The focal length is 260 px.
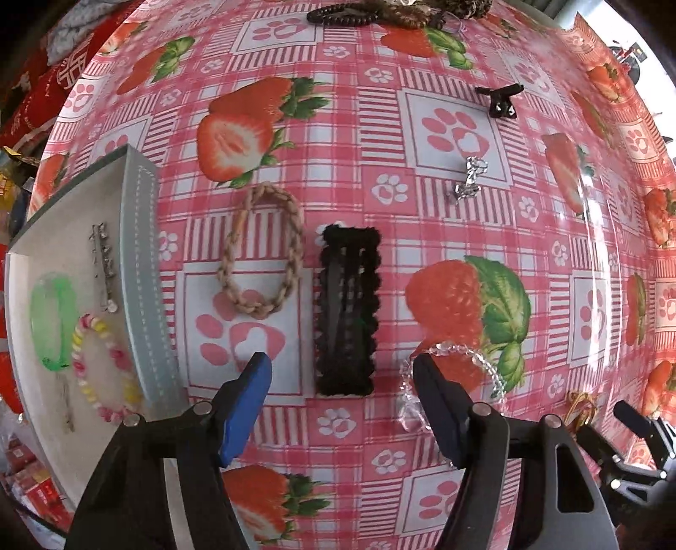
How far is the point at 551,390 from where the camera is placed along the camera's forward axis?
0.428 feet

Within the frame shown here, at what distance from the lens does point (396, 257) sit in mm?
129

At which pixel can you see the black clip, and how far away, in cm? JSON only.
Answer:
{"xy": [347, 311], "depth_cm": 12.3}

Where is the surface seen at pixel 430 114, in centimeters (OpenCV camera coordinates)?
(5.8, -11.3, 13.4)

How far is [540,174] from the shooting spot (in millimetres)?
138

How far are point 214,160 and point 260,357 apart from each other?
0.372 ft

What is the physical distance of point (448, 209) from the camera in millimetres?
131

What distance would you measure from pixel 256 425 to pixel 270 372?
3.7 centimetres

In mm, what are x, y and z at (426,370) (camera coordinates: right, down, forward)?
(33, 31, 93)

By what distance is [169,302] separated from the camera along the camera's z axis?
0.399 feet

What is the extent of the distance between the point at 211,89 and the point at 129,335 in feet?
0.553

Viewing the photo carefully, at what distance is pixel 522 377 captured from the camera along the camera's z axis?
129 mm

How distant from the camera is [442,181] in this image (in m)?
0.132

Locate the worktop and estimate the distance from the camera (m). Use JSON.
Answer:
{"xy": [422, 211], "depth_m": 0.131}

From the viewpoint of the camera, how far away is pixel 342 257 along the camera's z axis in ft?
0.398

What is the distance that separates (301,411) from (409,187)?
132mm
